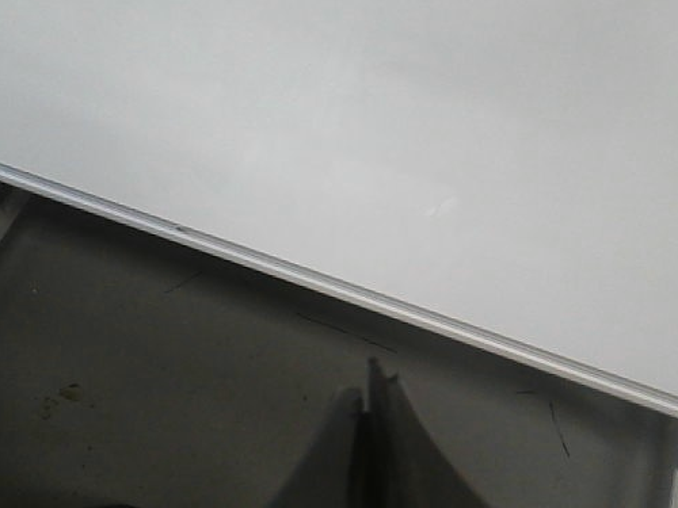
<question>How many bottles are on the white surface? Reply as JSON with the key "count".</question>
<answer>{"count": 0}</answer>
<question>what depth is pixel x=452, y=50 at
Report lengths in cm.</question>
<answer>40.4 cm</answer>
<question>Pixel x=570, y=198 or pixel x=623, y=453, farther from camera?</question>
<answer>pixel x=623, y=453</answer>
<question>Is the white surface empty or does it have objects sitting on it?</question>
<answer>It is empty.</answer>
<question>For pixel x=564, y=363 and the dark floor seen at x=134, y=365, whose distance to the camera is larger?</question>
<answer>the dark floor seen at x=134, y=365</answer>
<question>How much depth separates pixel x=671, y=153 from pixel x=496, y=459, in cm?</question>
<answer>74.3 cm</answer>
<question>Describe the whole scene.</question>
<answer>A plain white surface fills the upper part of the view, with a lighter-edged strip running diagonally along its border. Below it is a dark grey floor with some thin dark marks and a few small specks. A blurry dark pointed shape rises from the bottom of the image.</answer>
